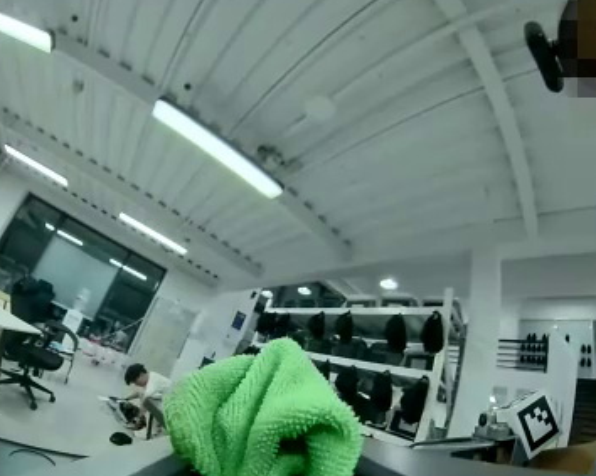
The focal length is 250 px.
Q1. Of the two, point (445, 110) and point (487, 238), which is closest to the camera?
A1. point (445, 110)

Q2. Let me know the depth of point (433, 147).
A2. about 1.84 m

Q3. How far does the camera sit from point (147, 229)?
A3. about 3.62 m

Q4. what is distance of point (79, 426) to the camera
A4. about 1.32 m

Q5. How far does point (175, 184) lie from the point of view of this shot?
A5. about 3.11 m

